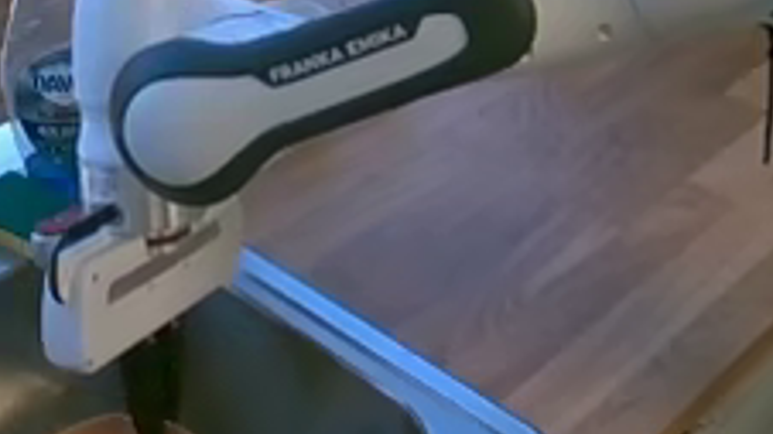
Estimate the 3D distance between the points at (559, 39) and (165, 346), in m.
0.386
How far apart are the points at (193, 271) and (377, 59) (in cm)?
29.8
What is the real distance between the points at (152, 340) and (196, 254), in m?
0.069
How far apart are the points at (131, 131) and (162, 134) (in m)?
0.022
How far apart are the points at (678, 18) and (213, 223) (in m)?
0.396
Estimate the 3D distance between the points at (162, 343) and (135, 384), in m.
0.035
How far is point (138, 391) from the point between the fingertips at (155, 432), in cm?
4.2
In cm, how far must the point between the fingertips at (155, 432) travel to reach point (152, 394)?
4.4
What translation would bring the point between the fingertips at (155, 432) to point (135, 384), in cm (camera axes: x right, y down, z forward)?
-1.2, -4.0, -2.3
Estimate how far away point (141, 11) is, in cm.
88.4
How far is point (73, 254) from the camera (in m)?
0.884
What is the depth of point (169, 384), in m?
0.987
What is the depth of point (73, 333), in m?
0.879
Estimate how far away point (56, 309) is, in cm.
88.3
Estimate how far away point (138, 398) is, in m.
0.978
